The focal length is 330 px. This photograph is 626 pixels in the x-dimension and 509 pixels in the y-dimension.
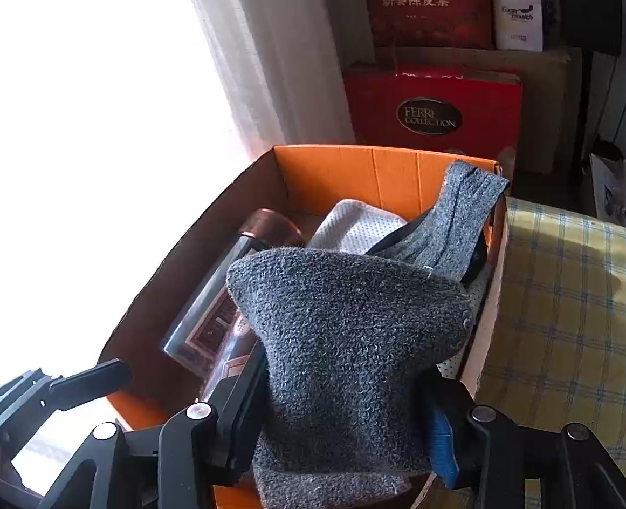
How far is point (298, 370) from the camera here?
8.8 cm

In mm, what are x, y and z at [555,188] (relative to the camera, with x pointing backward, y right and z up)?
(-536, 491, 139)

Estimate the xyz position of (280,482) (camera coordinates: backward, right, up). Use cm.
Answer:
(-14.5, -2.0, -12.0)

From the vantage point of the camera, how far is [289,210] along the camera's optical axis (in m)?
0.40

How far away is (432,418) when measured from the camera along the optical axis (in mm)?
77

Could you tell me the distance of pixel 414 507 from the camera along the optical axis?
10.6 centimetres

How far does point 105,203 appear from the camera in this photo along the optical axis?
317 millimetres

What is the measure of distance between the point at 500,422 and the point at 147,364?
28.3 centimetres

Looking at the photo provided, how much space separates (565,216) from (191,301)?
1.263ft

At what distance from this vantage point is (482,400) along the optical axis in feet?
0.67

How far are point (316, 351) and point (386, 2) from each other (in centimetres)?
61.0

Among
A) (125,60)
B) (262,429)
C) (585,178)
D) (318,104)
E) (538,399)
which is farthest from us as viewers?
(585,178)

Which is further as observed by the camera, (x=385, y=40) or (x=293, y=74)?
(x=385, y=40)

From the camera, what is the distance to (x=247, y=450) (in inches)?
2.87

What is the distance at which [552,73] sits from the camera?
405 mm

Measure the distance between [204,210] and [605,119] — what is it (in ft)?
3.34

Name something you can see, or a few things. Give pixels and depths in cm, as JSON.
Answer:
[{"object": "white cloth", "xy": [355, 228], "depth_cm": 32.0}, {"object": "orange cardboard box", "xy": [392, 174], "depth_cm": 29.3}, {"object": "grey sock", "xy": [349, 352], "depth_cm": 8.6}, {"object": "yellow checked cloth", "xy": [619, 336], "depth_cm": 18.8}, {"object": "brown-capped jar", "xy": [218, 296], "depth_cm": 26.4}]

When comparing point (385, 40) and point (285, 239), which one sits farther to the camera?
point (385, 40)
